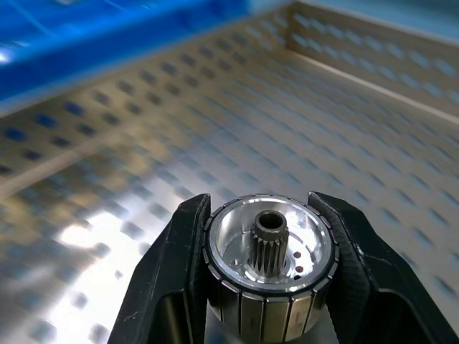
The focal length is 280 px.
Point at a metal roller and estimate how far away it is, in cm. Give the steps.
Pixel: (270, 251)
Opposite edges: (208, 268), (336, 268)
Size in pixels = 336 - 208 = 128 px
True size ≈ 3.1 cm
Depth = focal length · true size / size in pixels = 280 · 3.1 / 128 = 6.8 cm
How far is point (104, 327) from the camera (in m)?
0.104
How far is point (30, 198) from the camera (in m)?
0.143
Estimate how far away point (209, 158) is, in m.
0.163
